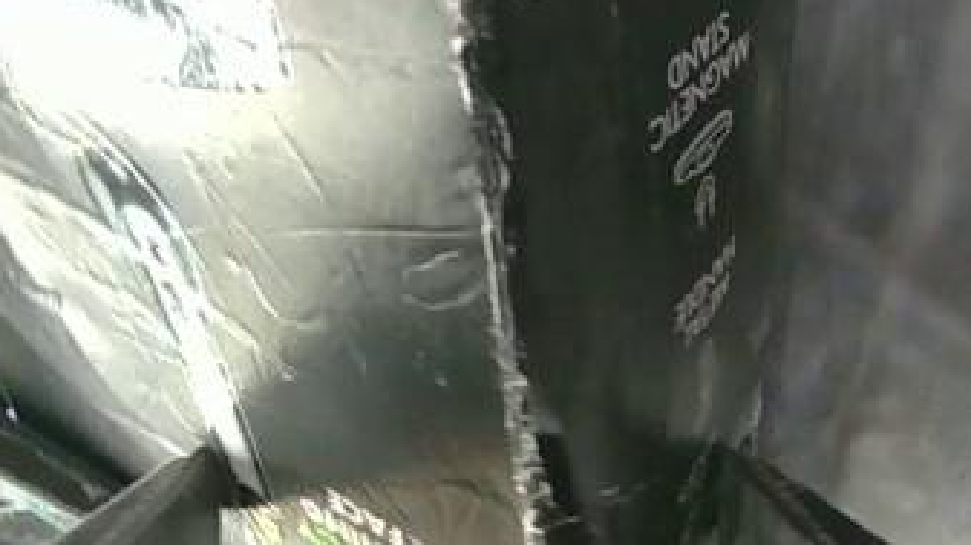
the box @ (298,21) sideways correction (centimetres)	1.2 left
